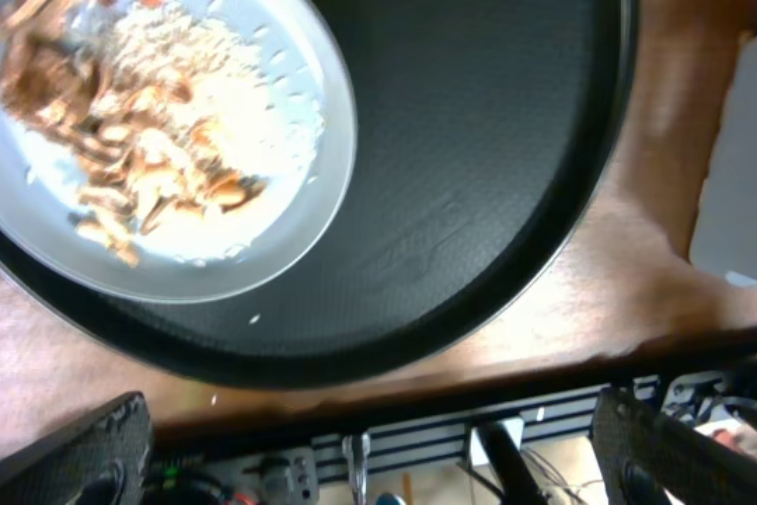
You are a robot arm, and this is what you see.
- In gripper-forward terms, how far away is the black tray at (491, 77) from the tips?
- about 20.7 cm
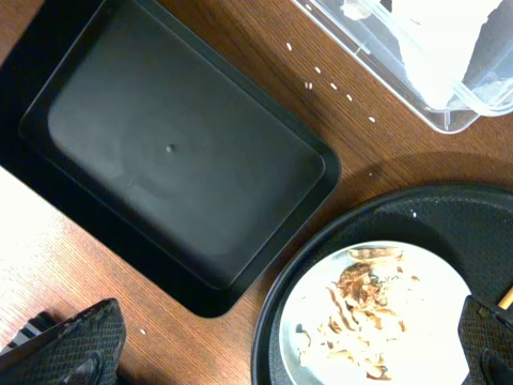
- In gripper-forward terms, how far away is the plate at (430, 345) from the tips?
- about 16.9 cm
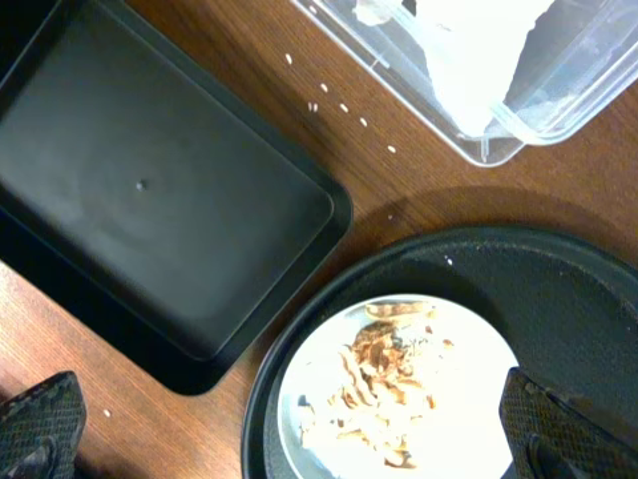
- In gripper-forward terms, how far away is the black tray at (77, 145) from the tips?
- about 24.9 cm
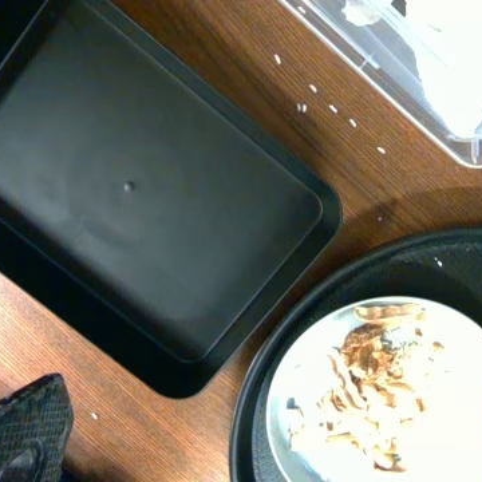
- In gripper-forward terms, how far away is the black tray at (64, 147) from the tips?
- about 24.9 cm
